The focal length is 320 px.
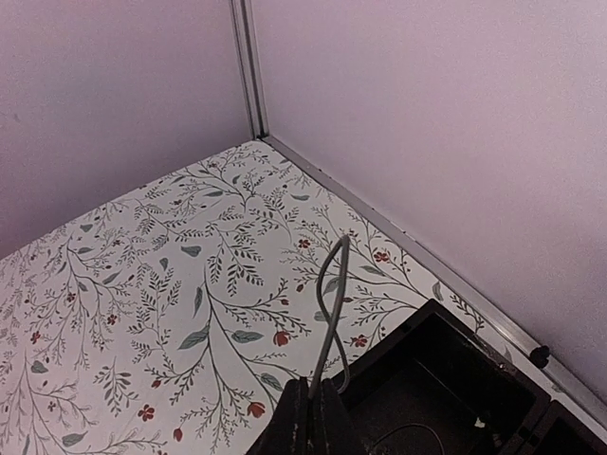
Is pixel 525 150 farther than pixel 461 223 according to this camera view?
No

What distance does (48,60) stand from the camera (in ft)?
1.181

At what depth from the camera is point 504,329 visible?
0.287 meters

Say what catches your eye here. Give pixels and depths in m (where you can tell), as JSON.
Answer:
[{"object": "metal frame post", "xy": [249, 66], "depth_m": 0.558}, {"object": "thin grey cable", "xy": [331, 296]}]

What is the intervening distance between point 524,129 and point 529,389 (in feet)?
0.637

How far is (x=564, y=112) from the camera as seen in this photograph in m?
0.173

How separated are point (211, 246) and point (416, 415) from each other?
300 mm

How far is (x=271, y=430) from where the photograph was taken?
64 mm

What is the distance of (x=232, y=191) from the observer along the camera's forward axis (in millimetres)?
481

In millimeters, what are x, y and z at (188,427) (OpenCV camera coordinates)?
(-101, 175, 231)

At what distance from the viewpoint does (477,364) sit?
0.629 ft

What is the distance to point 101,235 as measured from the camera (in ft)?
1.420

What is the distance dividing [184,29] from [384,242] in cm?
48.3

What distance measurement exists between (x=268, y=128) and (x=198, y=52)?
21.4 centimetres

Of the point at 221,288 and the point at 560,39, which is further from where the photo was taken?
the point at 221,288

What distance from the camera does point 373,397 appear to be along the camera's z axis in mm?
241

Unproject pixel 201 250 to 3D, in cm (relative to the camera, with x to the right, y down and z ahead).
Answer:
(-13.0, 3.2, 39.2)

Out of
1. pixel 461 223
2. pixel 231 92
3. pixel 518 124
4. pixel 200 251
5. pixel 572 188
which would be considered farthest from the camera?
pixel 231 92
